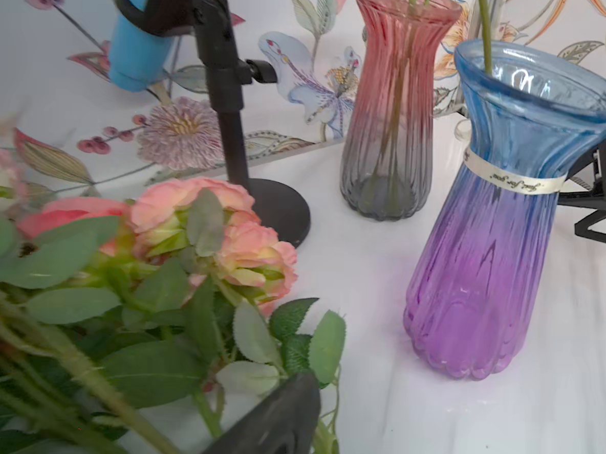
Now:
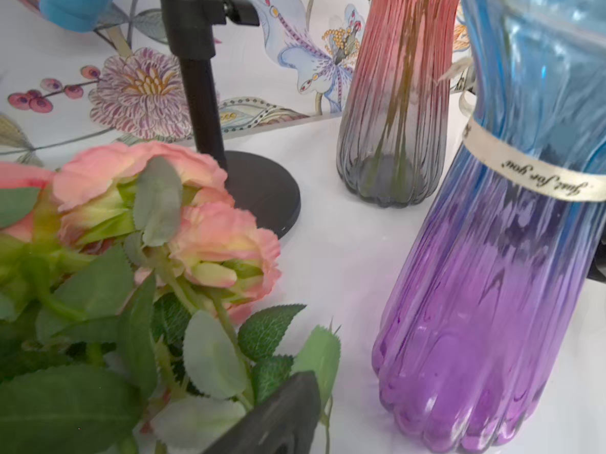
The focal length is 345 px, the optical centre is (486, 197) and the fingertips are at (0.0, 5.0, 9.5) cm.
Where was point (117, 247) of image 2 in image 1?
[174, 259]
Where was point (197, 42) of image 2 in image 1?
[231, 99]
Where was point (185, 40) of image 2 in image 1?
[222, 98]
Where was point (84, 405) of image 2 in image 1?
[167, 368]
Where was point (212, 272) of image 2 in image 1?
[246, 275]
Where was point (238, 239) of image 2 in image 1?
[266, 249]
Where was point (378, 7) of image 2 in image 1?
[371, 61]
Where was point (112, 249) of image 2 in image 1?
[170, 260]
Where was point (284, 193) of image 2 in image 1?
[297, 212]
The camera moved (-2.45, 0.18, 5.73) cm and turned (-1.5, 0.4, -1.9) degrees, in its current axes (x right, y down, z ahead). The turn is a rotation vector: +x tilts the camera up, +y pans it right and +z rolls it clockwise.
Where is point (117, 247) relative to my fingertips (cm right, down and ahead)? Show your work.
In image 1: (174, 259)
Lens distortion: small
Corrected for the turn = (174, 259) rotated by (1.5, -0.4, 1.9) degrees = (169, 240)
Disparity in x = 169 - 117 = 52 px
Pixels from centre = 169 - 486 = -317 px
Depth = (focal length * move right - pixels from centre * move ahead) / disparity = (345 * (-2.45) - (-317) * 5.73) / 52 = (-845.25 - (-1816.41)) / 52 = 971.16 / 52 = 18.7 cm
Right of the camera ~ -20.1 cm
Down from the camera ~ 2.6 cm
Offset = (right, down, depth) - fingertips = (-20.1, 2.6, 18.7) - (0.0, 5.0, 9.5) = (-20.1, -2.4, 9.2) cm
Between the fingers? no
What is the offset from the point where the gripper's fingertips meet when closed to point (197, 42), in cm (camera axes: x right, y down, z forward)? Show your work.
In image 1: (231, 99)
Lens distortion: small
Corrected for the turn = (231, 99) rotated by (1.5, -0.4, 1.9) degrees = (229, 80)
Disparity in y = 80 - 42 = 38 px
Pixels from centre = 80 - 197 = -117 px
Depth = (focal length * move down - pixels from centre * move ahead) / disparity = (345 * 0.18 - (-117) * 5.73) / 38 = (62.1 - (-670.41)) / 38 = 732.51 / 38 = 19.3 cm
Right of the camera ~ -16.2 cm
Down from the camera ~ -8.1 cm
Offset = (right, down, depth) - fingertips = (-16.2, -8.1, 19.3) - (0.0, 5.0, 9.5) = (-16.2, -13.1, 9.8) cm
Between the fingers? no
